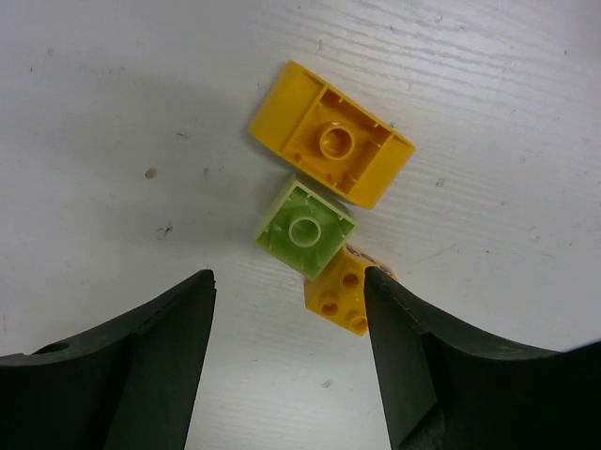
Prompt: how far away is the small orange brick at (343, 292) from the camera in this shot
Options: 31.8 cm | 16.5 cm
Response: 16.5 cm

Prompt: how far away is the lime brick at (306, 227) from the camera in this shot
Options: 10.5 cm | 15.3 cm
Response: 15.3 cm

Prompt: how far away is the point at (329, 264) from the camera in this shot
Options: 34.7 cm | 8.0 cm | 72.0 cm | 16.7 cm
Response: 16.7 cm

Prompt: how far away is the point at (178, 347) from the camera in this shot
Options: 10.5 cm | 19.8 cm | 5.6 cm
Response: 10.5 cm

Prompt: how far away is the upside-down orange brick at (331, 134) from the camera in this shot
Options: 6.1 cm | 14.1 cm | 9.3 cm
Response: 14.1 cm

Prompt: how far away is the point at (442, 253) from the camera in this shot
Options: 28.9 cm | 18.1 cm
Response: 18.1 cm

